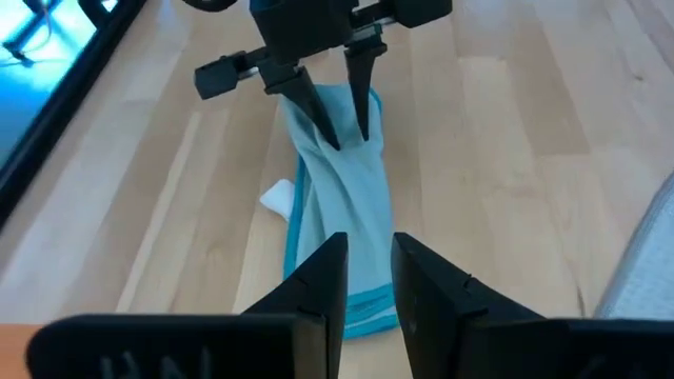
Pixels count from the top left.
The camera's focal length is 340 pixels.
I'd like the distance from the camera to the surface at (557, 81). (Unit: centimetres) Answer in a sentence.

From the lens, the surface at (557, 81) is about 31.8 centimeters away.

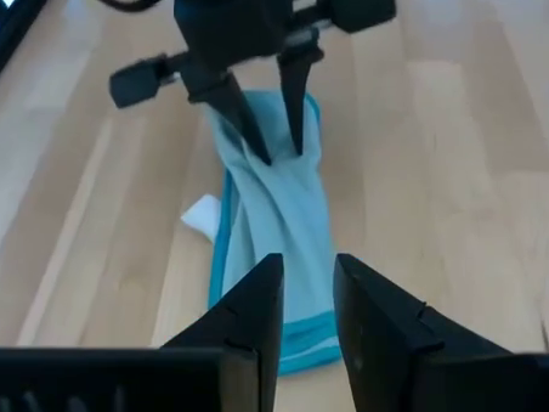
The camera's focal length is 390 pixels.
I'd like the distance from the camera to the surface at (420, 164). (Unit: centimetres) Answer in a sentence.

From the lens, the surface at (420, 164) is about 29.6 centimeters away.

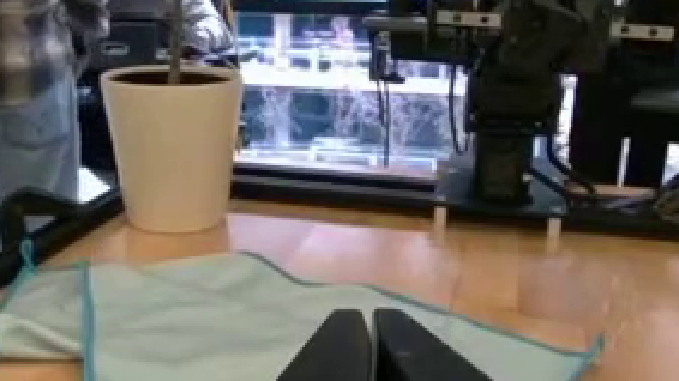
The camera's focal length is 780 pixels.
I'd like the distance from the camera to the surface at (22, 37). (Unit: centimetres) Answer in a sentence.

From the lens, the surface at (22, 37) is about 124.9 centimeters away.

